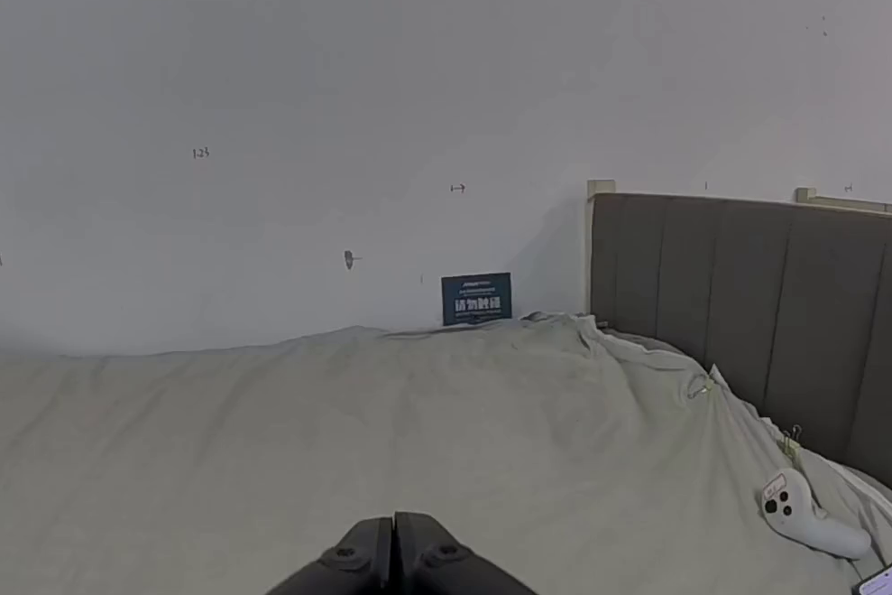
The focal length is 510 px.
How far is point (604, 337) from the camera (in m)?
0.944
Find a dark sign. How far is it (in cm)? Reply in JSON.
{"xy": [477, 294], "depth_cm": 126.7}
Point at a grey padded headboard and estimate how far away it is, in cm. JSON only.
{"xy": [856, 338], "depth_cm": 42.1}
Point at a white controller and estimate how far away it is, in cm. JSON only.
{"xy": [790, 511], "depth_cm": 37.6}
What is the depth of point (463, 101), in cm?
117.2
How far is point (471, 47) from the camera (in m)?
1.146
